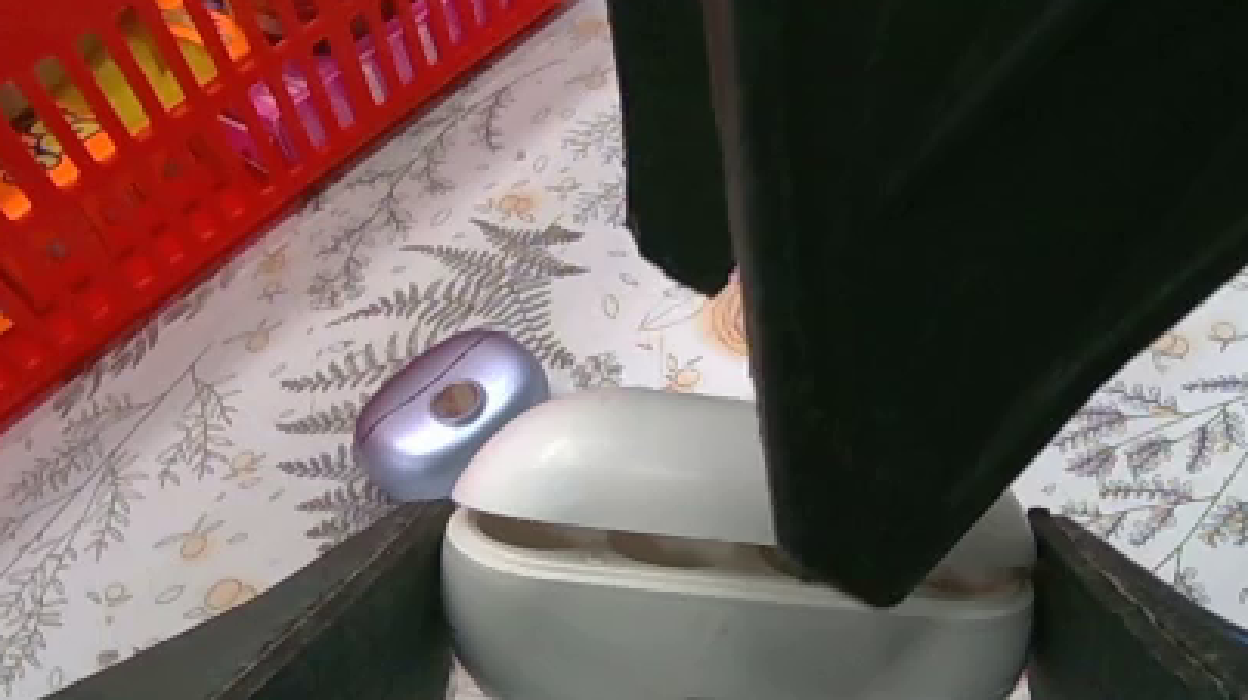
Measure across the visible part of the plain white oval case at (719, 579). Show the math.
Physical size: about 6.3 cm
Edges: (443, 552), (1028, 611)
Size in the image = sqrt((1028 - 443)^2 + (611 - 552)^2) = 588 px
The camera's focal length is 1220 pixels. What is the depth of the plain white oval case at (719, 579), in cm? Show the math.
Distance = focal length * physical size / size in the image = 1220 * 6.3 / 588 = 13.1 cm
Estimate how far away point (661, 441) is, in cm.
13.0
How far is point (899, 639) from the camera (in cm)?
12.8
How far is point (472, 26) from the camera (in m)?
0.511
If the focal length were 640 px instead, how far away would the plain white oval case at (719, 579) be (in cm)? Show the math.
Distance = focal length * physical size / size in the image = 640 * 6.3 / 588 = 6.9 cm
